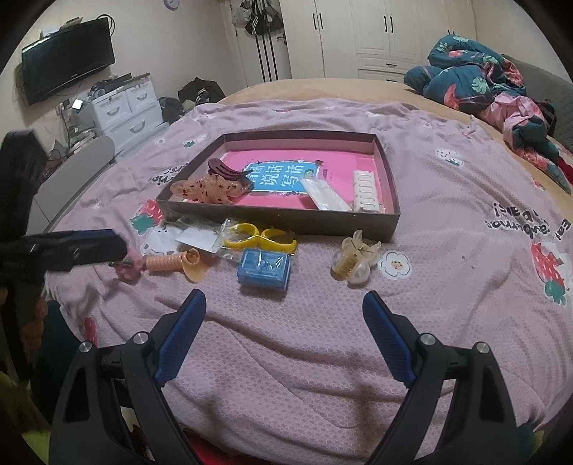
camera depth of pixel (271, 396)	5.0 inches
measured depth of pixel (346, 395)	4.6 inches
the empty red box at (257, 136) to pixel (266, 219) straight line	not in this picture
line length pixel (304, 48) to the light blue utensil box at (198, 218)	not in frame
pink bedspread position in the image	(448, 222)
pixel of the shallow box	(391, 200)
